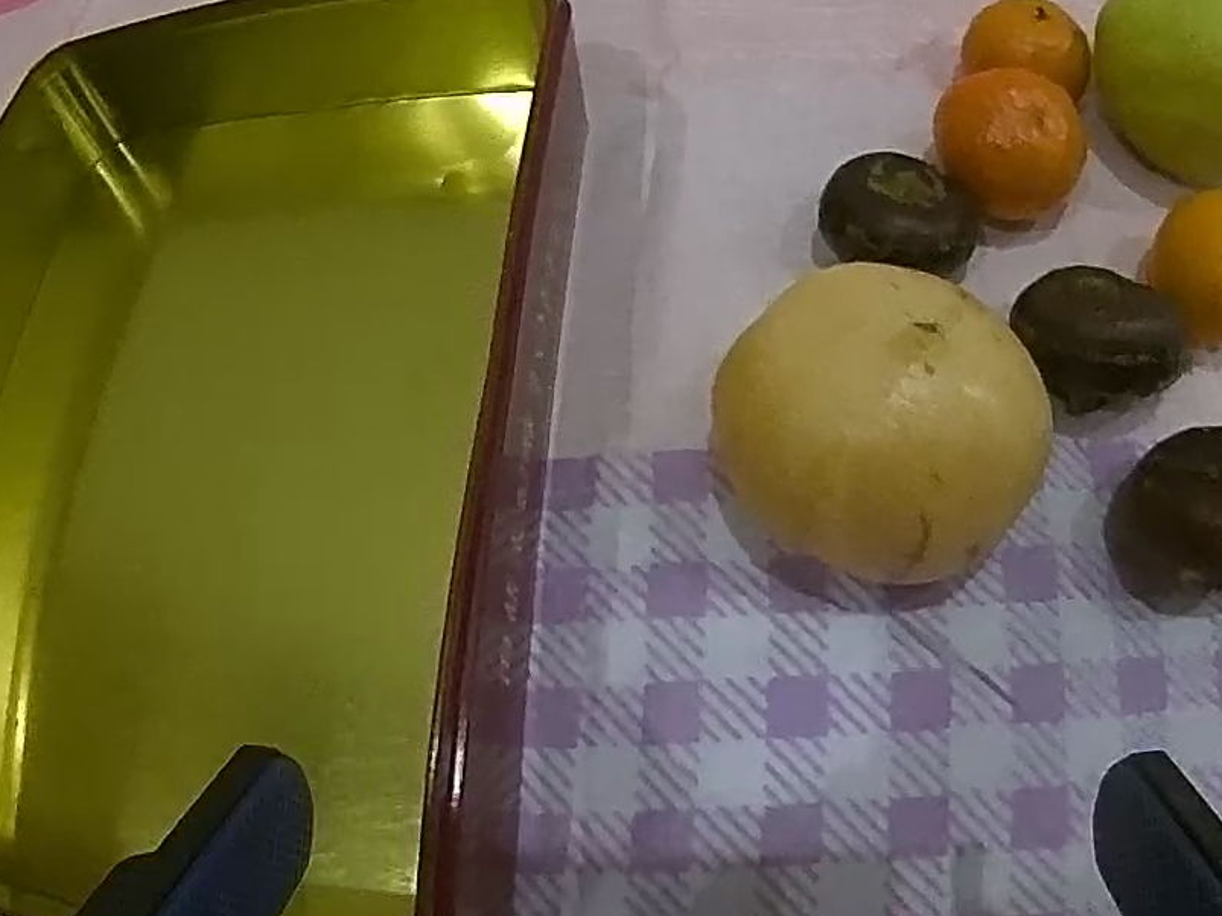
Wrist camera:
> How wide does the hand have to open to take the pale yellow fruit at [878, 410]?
6.1cm
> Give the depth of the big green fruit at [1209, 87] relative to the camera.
19.4cm
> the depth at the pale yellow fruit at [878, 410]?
15.9cm
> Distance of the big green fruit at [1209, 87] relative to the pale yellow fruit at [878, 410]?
13.3cm
